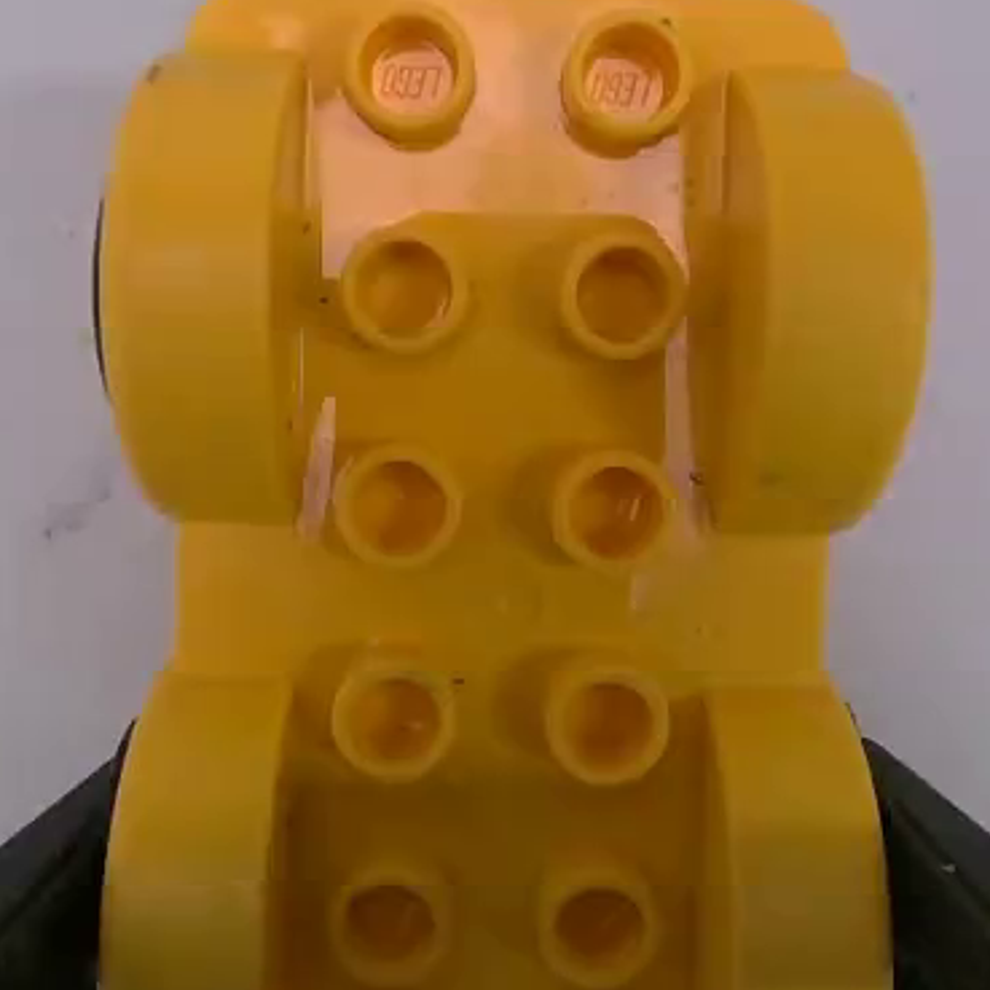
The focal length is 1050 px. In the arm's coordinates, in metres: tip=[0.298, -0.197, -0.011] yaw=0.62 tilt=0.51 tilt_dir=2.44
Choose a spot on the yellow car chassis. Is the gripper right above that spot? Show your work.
Yellow car chassis: at (505, 629)
Spot straight below the gripper: (492, 803)
Gap right in the image ≈ 0.003 m
Gap up in the image ≈ 0.018 m
Image right, in the arm's axes = (cos(yaw), sin(yaw)) = (cos(0.62), sin(0.62)) = (0.814, 0.581)
Image up, in the arm's axes = (-sin(yaw), cos(yaw)) = (-0.581, 0.814)
Move = gap right × image right + gap up × image up = 0.003 × (0.814, 0.581) + 0.018 × (-0.581, 0.814) = (-0.008, 0.016) m
Goal = tip + move = (0.298, -0.197) + (-0.008, 0.016) = (0.290, -0.181) m
Distance to move = √((-0.008)² + 0.016²) = 0.018 m
Lined up (within 0.02 m)? 0.018 < 0.02, so yes
